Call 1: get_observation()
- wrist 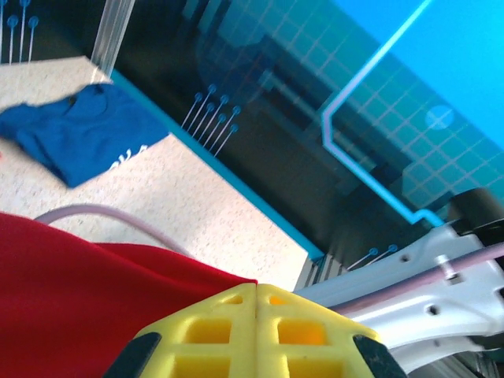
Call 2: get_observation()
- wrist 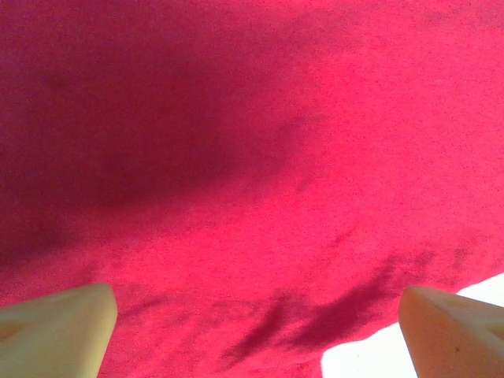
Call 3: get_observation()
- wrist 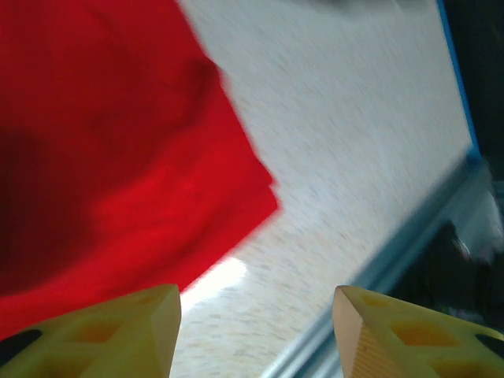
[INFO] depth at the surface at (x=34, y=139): 16.0 cm
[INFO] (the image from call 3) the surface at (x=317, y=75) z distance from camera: 29.9 cm
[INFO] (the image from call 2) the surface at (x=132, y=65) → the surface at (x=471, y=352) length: 13.1 cm
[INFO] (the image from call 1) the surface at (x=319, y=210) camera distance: 71.2 cm
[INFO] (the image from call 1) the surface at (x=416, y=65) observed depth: 51.4 cm
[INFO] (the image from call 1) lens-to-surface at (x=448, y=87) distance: 50.9 cm
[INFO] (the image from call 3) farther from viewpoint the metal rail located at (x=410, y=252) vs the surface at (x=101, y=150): the metal rail located at (x=410, y=252)
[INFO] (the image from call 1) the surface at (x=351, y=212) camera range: 68.3 cm
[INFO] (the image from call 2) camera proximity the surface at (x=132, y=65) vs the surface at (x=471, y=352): the surface at (x=471, y=352)
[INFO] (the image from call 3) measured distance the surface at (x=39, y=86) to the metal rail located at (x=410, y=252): 40.3 cm
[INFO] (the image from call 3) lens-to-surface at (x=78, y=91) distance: 17.3 cm
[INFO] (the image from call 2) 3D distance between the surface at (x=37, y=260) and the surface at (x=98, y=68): 7.2 cm
